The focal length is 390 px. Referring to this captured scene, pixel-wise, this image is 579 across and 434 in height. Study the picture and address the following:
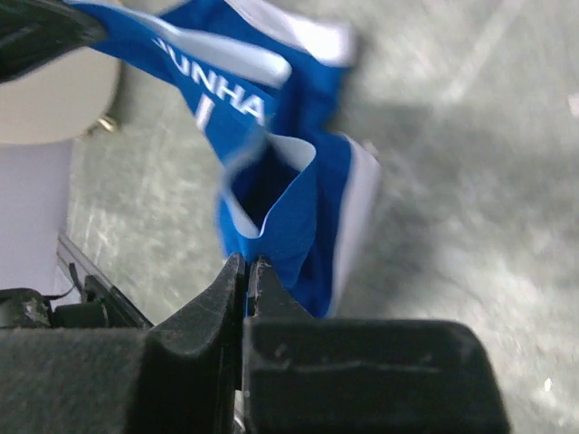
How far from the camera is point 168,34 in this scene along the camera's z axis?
253 mm

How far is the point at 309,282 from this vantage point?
0.221 metres

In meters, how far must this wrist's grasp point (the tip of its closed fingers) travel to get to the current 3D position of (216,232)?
0.202

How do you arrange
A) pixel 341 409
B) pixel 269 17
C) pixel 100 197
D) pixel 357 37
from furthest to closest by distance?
1. pixel 100 197
2. pixel 269 17
3. pixel 357 37
4. pixel 341 409

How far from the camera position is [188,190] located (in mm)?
380

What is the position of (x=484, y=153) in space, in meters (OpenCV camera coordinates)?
(0.091, -0.030, 0.187)

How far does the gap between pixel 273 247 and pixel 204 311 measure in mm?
67

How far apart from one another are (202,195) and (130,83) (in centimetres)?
23.0

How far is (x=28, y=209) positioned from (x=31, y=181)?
0.169 ft

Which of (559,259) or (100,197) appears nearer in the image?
(559,259)

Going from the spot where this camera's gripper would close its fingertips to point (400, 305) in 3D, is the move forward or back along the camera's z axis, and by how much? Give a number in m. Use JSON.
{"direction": "forward", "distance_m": 0.069}

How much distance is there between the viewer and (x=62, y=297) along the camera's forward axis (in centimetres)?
68.3

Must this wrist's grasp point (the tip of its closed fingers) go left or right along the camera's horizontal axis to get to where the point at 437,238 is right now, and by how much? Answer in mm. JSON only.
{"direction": "right", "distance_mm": 89}

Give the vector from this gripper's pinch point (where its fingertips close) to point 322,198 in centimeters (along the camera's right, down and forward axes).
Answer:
(3.3, -2.9, 8.5)

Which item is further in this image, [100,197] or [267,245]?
[100,197]

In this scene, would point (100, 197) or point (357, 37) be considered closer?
point (357, 37)

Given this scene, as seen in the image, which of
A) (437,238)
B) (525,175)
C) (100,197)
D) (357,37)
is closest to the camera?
(525,175)

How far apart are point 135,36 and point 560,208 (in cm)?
26.8

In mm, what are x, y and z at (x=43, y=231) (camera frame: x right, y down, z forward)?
(-454, 26, 697)

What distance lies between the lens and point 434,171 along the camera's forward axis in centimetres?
20.4

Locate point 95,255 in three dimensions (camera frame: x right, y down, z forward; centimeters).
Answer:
(-29.5, 5.9, 58.0)

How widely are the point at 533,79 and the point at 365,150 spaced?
0.087 m

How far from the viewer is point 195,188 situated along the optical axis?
0.371m

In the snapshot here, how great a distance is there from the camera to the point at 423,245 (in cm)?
20.8

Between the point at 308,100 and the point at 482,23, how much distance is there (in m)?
0.105

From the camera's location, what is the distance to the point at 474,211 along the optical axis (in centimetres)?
19.0

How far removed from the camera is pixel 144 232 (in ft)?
1.490
